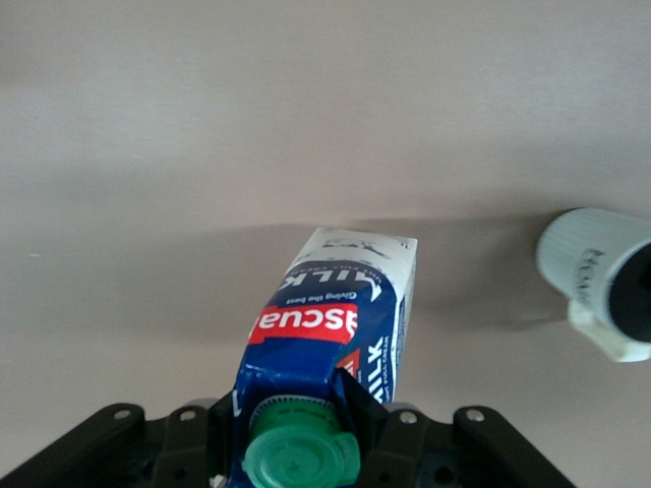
Input: Along the viewing direction, how far away is the round green cap @ x=301, y=455? No need to be exact. Don't use digits.
Output: Eleven centimetres
Input: the spot at x=236, y=341 further than 16 centimetres from cam
Reply YES or NO.
Output: YES
Input: From where this photo was taken, how far away is the spot at x=141, y=27? No need to be exact. Don't use digits.
Output: Thirty-one centimetres
Input: Check which of the spot at x=405, y=192 and the spot at x=63, y=405 is farther from the camera.
Output: The spot at x=63, y=405
Input: Could you estimate how far the spot at x=388, y=69 is from the camera? No need to be exact. Don't use digits.
Output: Thirty-one centimetres
Input: Find the depth of the spot at x=530, y=197. No need to be exact. Don't use digits.
Output: Thirty-three centimetres
Input: Tell me if the spot at x=522, y=132 is nearer to the camera than 60 centimetres. Reply YES or NO.
Output: YES
Input: Say how far the spot at x=236, y=341 is from the round green cap @ x=301, y=455. No need to be exact. Don't use digits.
Output: Twenty-nine centimetres
